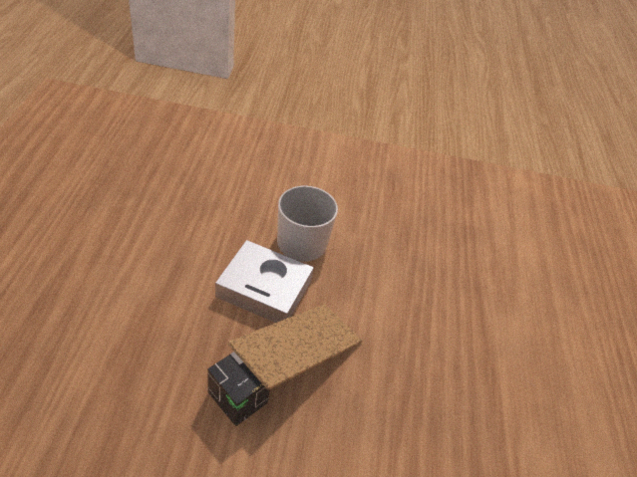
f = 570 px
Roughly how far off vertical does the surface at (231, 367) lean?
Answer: 90°.
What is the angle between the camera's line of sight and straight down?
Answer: 44°.
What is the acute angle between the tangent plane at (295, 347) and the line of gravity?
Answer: 70°.
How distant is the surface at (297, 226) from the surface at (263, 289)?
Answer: 8.6 cm.
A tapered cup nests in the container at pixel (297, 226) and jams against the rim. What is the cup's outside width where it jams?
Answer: 7.0 cm.
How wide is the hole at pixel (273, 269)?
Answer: 3.3 cm.
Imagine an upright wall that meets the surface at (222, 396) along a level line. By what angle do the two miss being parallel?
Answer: 0°.
